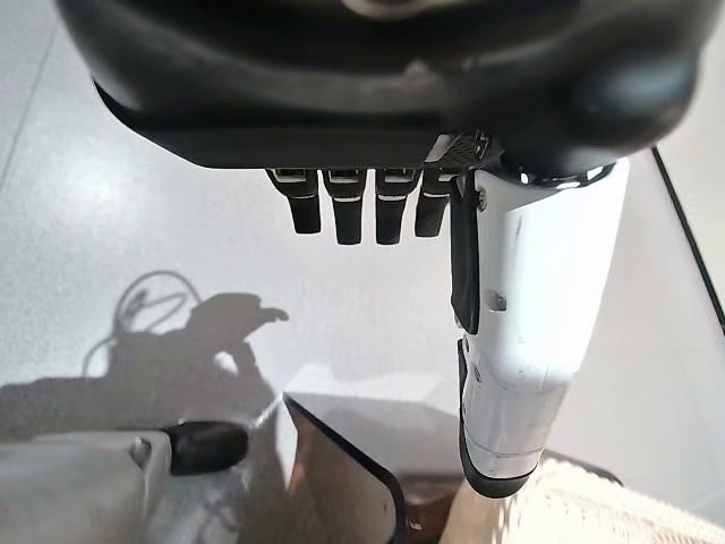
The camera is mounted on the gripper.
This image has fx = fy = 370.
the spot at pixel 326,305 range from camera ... 639 millimeters
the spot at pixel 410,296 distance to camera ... 715 millimeters
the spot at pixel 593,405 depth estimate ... 805 millimeters
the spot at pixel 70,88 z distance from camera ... 550 millimeters
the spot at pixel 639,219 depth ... 1086 millimeters
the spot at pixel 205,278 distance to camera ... 565 millimeters
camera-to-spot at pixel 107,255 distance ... 515 millimeters
